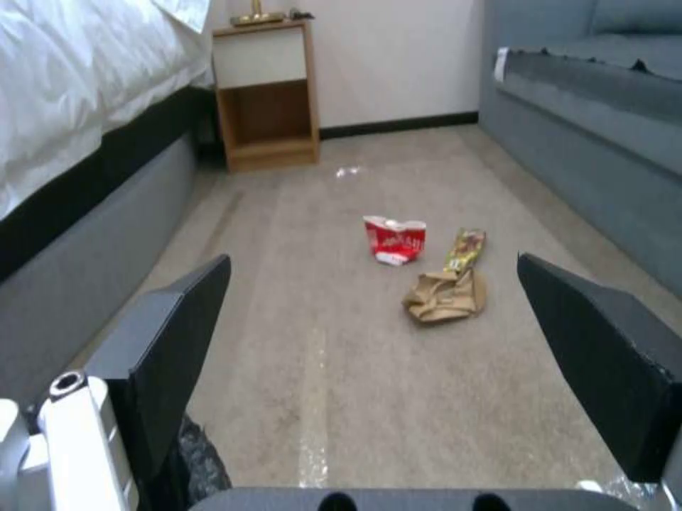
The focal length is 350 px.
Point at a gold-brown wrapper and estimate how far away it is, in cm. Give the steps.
Position in the image: (469, 242)
Edges: (453, 246), (477, 257)
Apparent size = √((477 − 453)² + (257 − 246)²) = 26 px
Physical size ≈ 6.8 cm
Distance from the camera = focal length × physical size ÷ apparent size = 350 × 6.8 ÷ 26 = 91.5 cm
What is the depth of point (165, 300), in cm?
9.3
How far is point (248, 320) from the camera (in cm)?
77.5
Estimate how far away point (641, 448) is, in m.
0.075
